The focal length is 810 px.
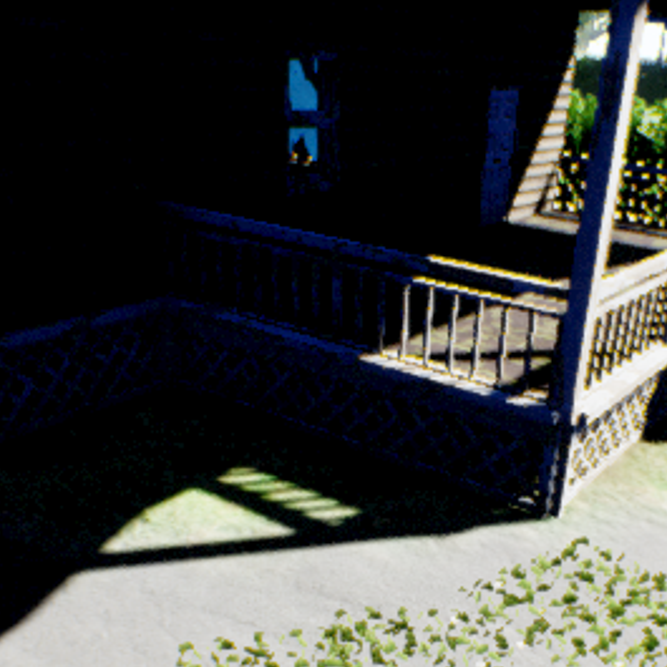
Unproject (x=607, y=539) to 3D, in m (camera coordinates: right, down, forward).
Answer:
(2.43, 1.80, 6.68)

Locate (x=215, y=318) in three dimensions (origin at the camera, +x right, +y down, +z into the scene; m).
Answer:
(-1.20, -0.07, 9.03)

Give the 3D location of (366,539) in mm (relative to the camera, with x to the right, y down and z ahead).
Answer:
(281, 1765, 6693)

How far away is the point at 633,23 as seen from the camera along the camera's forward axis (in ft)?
19.1

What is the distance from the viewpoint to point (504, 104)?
1483cm

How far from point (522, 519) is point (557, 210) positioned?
11.2 metres

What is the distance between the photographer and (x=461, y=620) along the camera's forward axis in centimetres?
560

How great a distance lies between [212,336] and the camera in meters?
9.42

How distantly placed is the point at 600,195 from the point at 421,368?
91.0 inches

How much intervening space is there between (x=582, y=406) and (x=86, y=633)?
14.1 feet

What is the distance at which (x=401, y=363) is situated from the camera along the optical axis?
7759 mm

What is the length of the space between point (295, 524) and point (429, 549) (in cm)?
120

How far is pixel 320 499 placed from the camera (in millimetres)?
7371

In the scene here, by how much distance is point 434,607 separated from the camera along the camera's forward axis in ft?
18.9

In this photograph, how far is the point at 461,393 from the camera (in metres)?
7.19

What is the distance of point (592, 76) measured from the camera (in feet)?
275

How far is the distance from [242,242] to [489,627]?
482 cm

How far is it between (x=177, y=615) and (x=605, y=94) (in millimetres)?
4806
